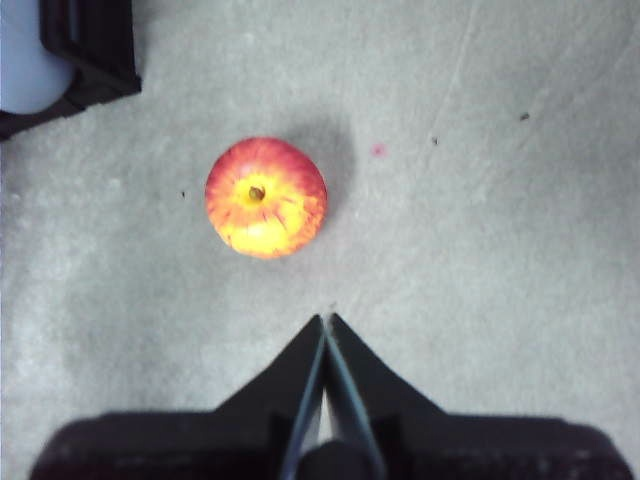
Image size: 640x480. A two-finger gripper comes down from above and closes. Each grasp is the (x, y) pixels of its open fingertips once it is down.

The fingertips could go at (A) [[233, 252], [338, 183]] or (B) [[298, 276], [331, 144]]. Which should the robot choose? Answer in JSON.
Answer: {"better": "A", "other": "slips"}

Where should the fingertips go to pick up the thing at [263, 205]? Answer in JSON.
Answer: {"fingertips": [[252, 267], [299, 136]]}

